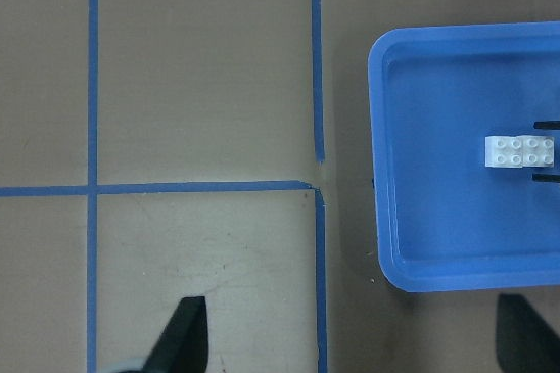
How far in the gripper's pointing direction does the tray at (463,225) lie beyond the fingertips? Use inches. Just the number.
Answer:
13.2
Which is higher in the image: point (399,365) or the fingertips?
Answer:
the fingertips
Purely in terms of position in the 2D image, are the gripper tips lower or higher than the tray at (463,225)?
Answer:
lower
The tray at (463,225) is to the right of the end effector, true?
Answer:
yes
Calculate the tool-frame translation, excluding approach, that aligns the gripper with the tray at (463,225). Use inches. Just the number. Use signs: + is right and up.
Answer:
5.6, -3.1
